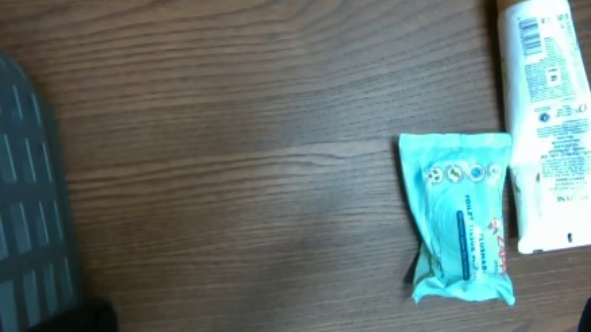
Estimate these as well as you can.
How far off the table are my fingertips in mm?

~240 millimetres

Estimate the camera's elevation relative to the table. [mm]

~335 millimetres

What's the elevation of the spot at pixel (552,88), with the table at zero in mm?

~40 millimetres

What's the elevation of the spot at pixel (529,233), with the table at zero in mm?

~25 millimetres

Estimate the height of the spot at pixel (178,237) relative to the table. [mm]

~0 millimetres

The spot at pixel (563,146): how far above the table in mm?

~40 millimetres

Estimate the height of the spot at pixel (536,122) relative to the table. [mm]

~32 millimetres

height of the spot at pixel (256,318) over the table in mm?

~0 millimetres

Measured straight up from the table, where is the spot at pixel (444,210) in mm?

~24 millimetres

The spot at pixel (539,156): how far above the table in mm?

~32 millimetres

